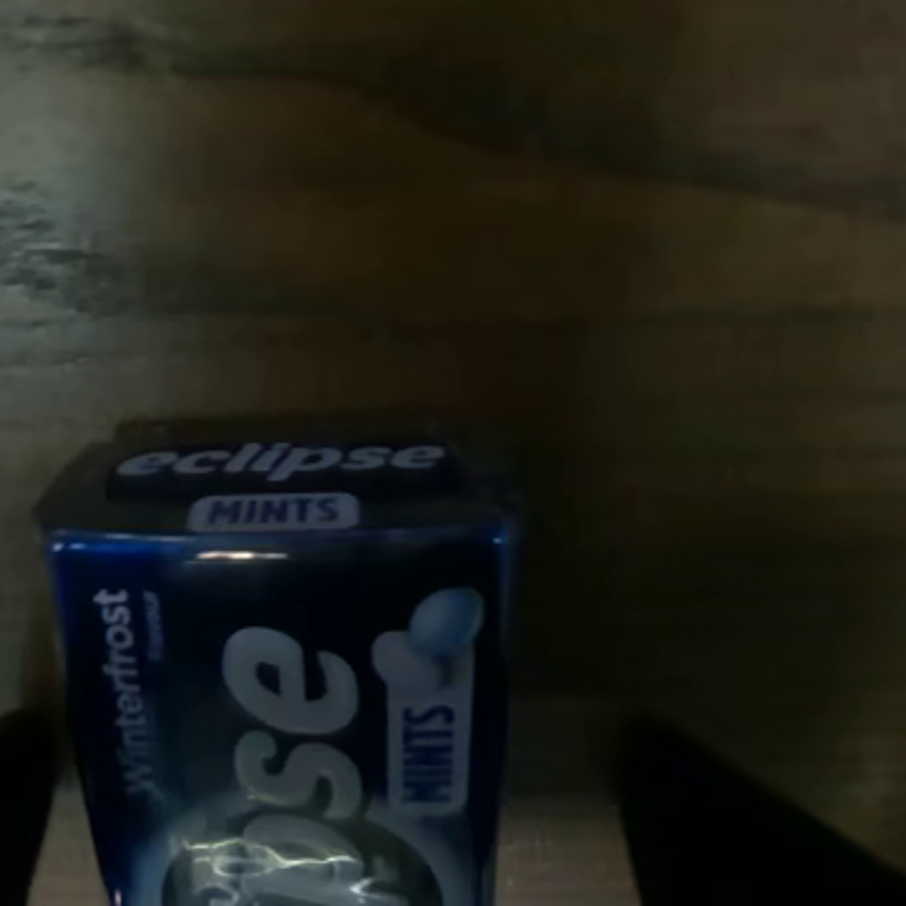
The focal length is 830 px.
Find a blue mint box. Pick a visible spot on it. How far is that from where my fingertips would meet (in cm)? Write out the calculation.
Where the fingertips would meet: pixel (345, 714), depth ≈ 9.9 cm
Blue mint box: pixel (273, 680), depth ≈ 6.9 cm
Ahead = object depth - fingertip depth = 6.9 - 9.9 = -3.0 cm
Right of the fingertips ≈ -0.6 cm
Down from the fingertips ≈ -1.2 cm
Straight-line distance = sqrt(ahead^2 + right^2 + down^2) = sqrt((-3.0)^2 + (-0.6)^2 + (-1.2)^2) = 3.3 cm
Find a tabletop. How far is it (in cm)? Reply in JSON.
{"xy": [751, 278], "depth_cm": 7.8}
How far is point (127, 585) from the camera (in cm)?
6.7
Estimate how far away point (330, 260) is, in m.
0.080
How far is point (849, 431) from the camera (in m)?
0.085
